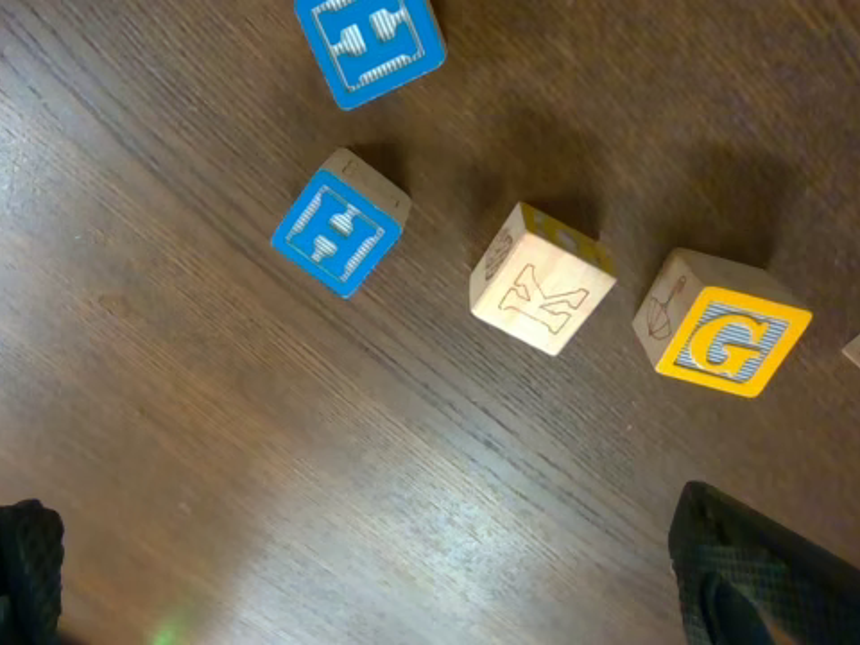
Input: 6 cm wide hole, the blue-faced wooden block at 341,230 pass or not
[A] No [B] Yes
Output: [B] Yes
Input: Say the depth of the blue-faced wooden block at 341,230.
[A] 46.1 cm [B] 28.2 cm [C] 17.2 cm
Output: [C] 17.2 cm
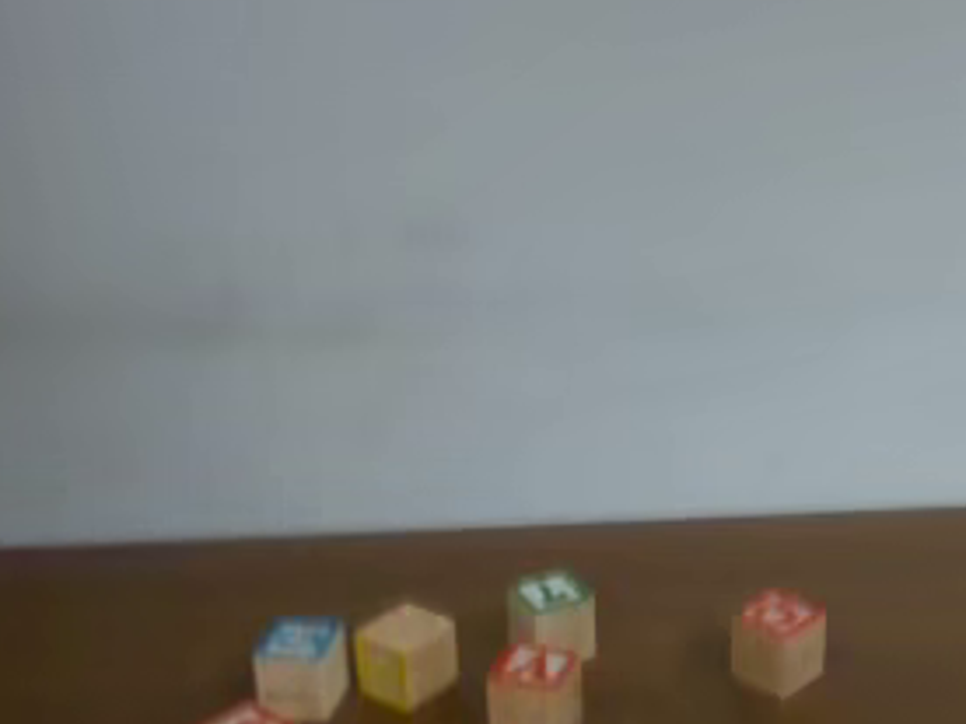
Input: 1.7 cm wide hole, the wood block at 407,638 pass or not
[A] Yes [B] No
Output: [B] No
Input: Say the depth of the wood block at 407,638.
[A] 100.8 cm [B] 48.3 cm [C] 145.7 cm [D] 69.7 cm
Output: [B] 48.3 cm
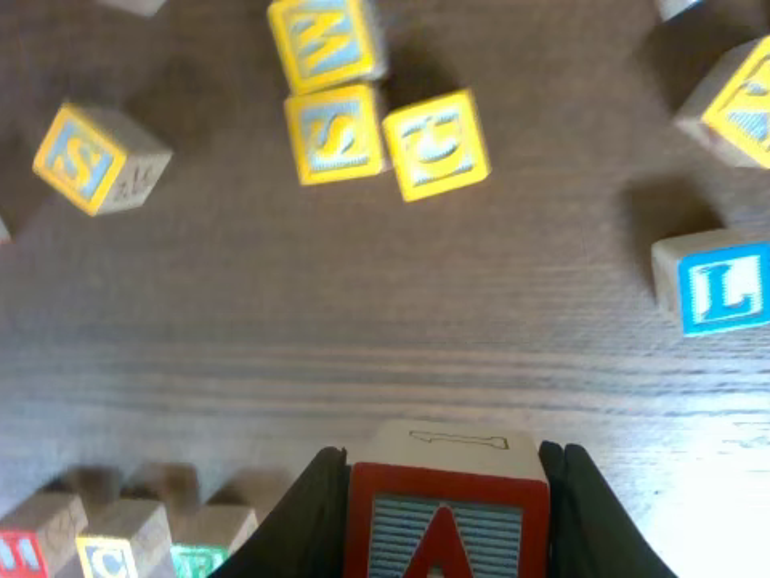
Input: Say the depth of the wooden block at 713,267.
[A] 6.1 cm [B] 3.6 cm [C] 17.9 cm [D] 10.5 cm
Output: [C] 17.9 cm
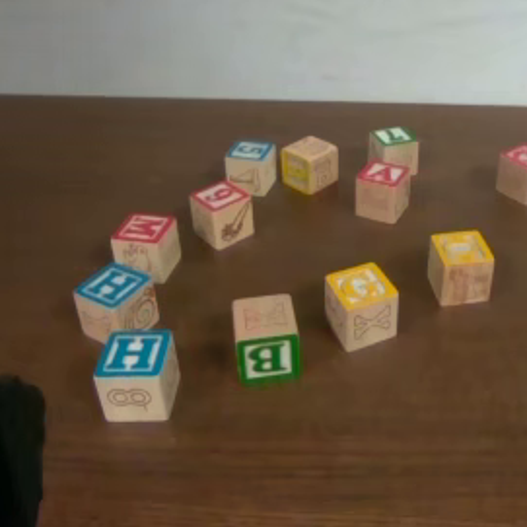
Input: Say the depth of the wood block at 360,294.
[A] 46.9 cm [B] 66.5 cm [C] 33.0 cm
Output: [C] 33.0 cm
